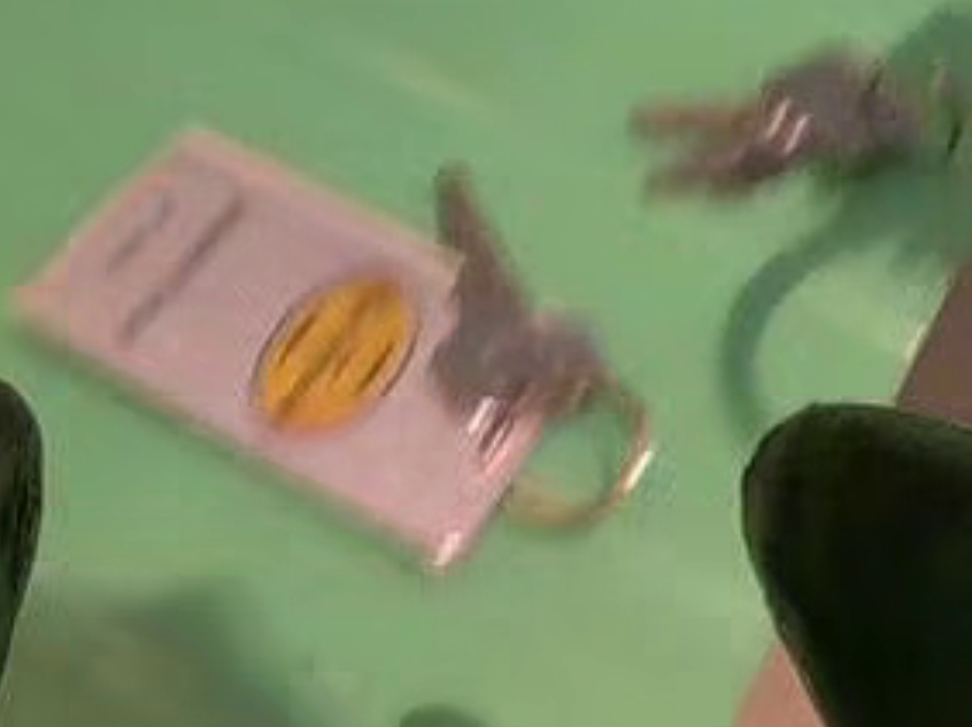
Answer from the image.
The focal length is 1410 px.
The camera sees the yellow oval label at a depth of 22.3 centimetres.
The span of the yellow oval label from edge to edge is 2.0 centimetres.
